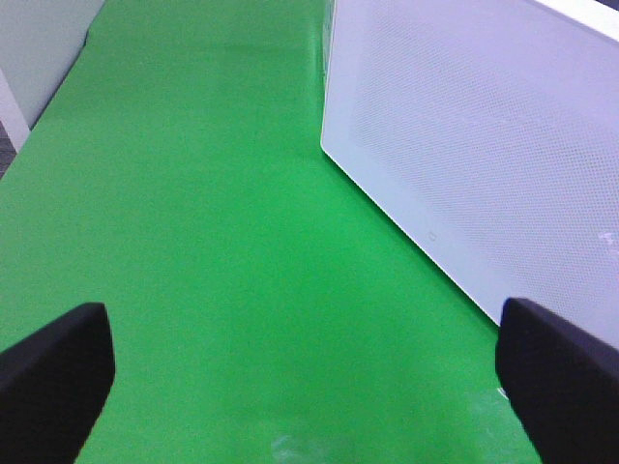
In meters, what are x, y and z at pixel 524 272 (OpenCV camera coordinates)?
(0.158, 0.045, 0.351)

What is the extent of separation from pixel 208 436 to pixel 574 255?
271mm

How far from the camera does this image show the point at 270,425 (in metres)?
0.335

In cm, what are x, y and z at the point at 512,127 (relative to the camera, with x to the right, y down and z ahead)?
(13.4, -5.5, 31.6)

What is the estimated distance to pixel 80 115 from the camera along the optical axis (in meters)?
0.573

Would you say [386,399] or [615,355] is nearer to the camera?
[615,355]

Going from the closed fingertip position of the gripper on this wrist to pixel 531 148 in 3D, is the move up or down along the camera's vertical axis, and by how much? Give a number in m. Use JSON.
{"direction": "up", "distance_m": 0.072}

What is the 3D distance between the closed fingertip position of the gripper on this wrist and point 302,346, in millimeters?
267

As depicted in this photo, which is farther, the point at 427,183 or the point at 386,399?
the point at 427,183

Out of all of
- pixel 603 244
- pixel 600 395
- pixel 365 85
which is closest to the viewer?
pixel 600 395

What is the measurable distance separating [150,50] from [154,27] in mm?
68

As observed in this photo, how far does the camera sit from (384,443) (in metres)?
0.330

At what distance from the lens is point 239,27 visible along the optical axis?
2.405ft

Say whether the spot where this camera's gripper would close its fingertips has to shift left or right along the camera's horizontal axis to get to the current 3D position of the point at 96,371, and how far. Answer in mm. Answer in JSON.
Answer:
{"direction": "left", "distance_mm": 49}

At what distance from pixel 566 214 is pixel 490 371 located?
140mm

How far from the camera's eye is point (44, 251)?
0.433 m

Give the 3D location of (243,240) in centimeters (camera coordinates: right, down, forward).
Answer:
(-6.1, 2.8, 44.9)

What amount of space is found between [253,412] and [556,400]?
279 millimetres

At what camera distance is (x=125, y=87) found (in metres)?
0.614

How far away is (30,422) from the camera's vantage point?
0.285 ft

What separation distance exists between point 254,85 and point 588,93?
1.435ft

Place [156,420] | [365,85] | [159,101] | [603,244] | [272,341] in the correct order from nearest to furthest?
[603,244] → [156,420] → [272,341] → [365,85] → [159,101]

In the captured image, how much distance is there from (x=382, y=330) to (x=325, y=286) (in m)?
0.061

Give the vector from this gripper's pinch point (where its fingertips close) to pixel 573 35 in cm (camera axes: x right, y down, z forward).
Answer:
(14.5, -12.8, 14.2)

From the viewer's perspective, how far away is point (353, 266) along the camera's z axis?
433mm

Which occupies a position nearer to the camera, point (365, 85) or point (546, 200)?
point (546, 200)

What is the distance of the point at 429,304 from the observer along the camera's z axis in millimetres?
409
